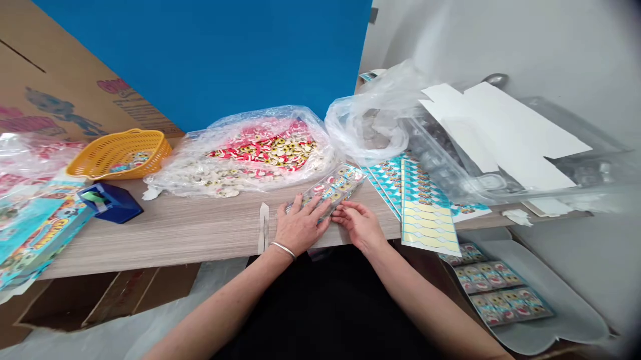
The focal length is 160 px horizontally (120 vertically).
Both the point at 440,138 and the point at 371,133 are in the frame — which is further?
the point at 371,133

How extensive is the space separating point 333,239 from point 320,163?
27.6 centimetres

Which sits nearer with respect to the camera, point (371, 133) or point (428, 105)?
point (428, 105)

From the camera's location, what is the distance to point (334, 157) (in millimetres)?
501

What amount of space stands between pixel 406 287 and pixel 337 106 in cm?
52.2

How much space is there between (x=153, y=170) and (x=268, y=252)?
51.5cm

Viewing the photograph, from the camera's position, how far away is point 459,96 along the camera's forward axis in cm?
46.8

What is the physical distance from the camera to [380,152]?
19.37 inches

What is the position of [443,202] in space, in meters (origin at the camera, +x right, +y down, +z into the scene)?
(0.350, 0.083, 0.425)

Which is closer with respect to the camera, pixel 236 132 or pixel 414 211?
pixel 414 211

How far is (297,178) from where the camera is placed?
440mm

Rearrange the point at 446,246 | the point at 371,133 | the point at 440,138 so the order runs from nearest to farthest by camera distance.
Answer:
the point at 446,246, the point at 440,138, the point at 371,133

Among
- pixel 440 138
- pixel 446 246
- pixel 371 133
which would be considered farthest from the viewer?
pixel 371 133

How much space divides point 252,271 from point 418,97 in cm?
73.6

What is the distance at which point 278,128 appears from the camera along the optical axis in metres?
0.515

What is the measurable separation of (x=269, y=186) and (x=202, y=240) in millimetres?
245

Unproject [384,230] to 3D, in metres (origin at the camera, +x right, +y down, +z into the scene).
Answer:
(0.173, 0.171, 0.394)

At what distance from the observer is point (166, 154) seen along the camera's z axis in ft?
1.721

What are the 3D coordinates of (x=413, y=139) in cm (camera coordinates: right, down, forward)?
(31.7, -17.2, 50.3)

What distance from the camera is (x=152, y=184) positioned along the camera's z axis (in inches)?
16.71

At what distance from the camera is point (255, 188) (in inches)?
18.59

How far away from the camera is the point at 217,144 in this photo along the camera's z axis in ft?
1.740

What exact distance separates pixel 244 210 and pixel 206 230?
0.365ft
